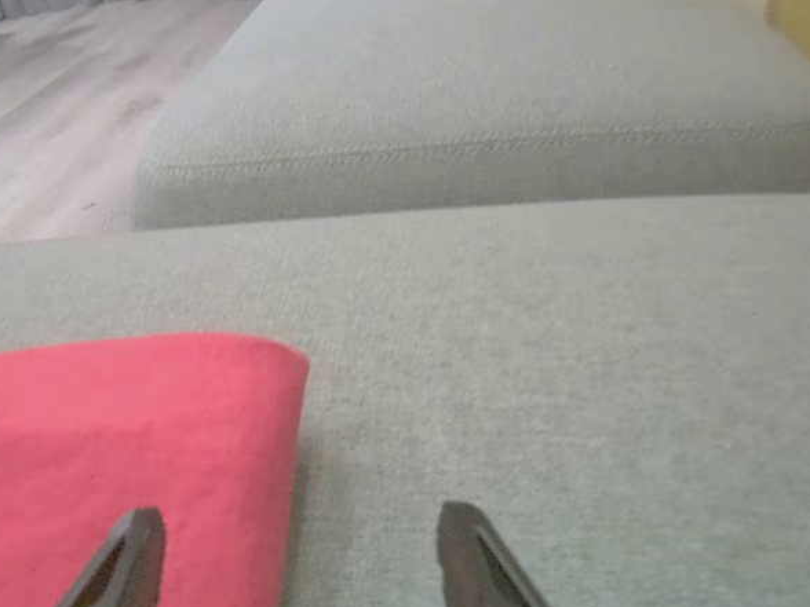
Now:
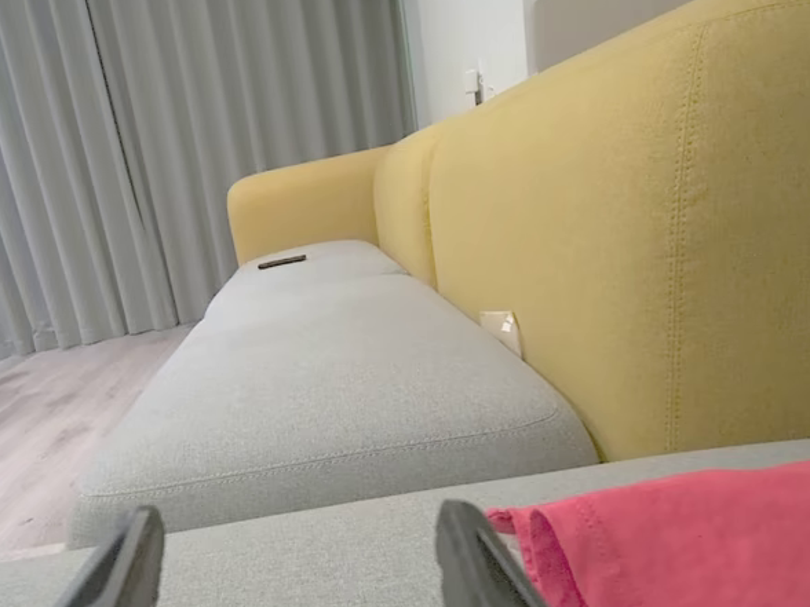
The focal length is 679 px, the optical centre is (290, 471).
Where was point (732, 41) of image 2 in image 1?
out of view
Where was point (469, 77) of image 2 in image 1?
out of view
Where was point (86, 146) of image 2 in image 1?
out of view
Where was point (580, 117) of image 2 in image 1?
out of view
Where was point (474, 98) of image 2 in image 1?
out of view
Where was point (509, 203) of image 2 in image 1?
out of view
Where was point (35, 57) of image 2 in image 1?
out of view
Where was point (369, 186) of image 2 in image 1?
out of view
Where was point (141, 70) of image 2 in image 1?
out of view
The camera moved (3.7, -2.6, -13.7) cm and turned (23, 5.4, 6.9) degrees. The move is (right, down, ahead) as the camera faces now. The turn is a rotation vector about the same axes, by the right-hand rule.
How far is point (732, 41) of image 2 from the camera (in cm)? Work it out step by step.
Match in image 1: out of view, so can't triangulate
Depth ~ 49.3 cm
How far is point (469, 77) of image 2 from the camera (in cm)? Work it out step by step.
Match in image 1: out of view, so can't triangulate
Depth ~ 222.4 cm
